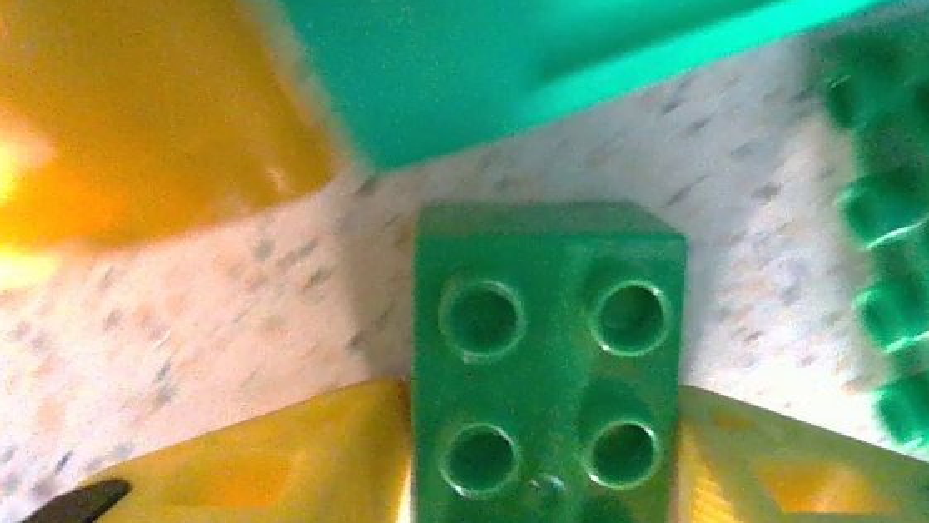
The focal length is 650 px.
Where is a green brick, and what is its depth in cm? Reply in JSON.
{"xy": [548, 305], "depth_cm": 7.5}
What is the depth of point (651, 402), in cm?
7.8
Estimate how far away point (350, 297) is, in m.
0.090
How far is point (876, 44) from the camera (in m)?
0.082
